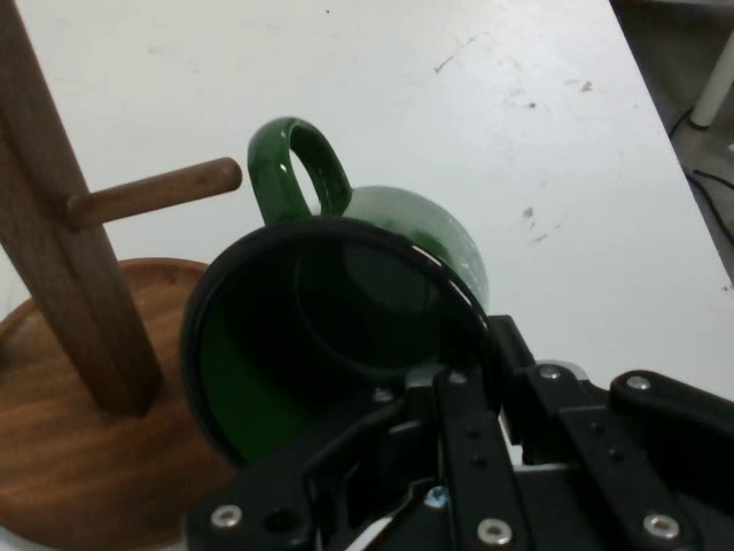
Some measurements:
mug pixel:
x=343, y=333
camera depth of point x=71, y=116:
43 cm
